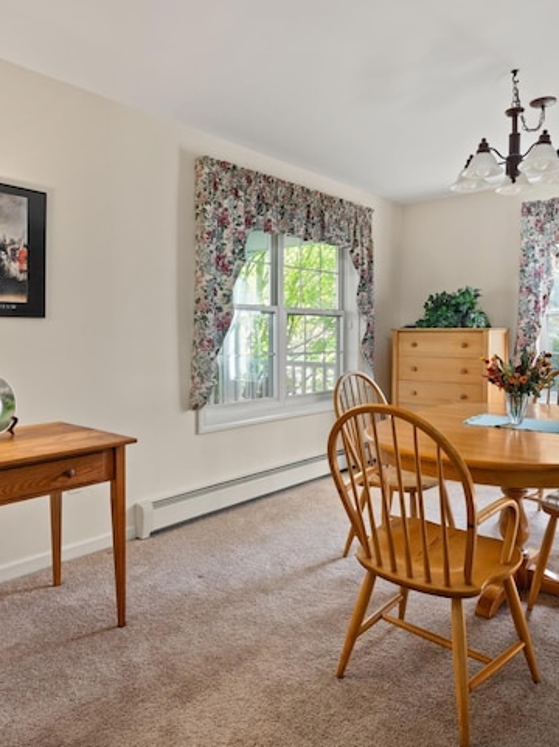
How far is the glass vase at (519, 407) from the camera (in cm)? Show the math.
Edges: (517, 393), (517, 427)
Actual size ≈ 14.7 cm
Size in the image = 427 − 393 = 34 px
Focal length ≈ 560 px
Depth = focal length × actual size / size in the image = 560 × 14.7 / 34 = 242.1 cm
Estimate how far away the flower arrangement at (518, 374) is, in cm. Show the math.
Edges: (484, 369), (552, 370)
Actual size ≈ 28.1 cm
Size in the image = √((552 − 484)² + (370 − 369)²) = 68 px
Depth = focal length × actual size / size in the image = 560 × 28.1 / 68 = 231.4 cm
